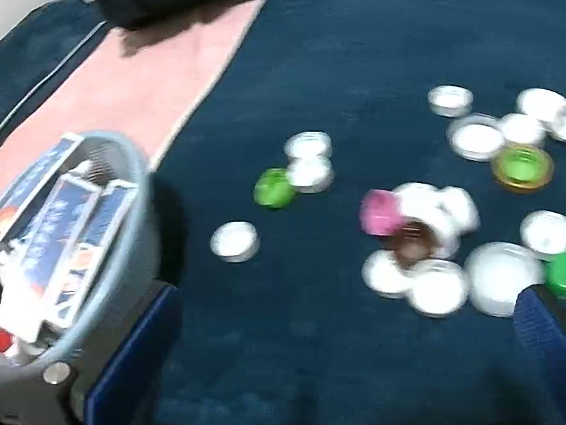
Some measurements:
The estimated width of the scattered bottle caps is 1.3 inches.
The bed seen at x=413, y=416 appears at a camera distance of 7.2 inches.
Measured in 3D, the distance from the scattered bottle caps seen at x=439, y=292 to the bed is 2.7 inches.
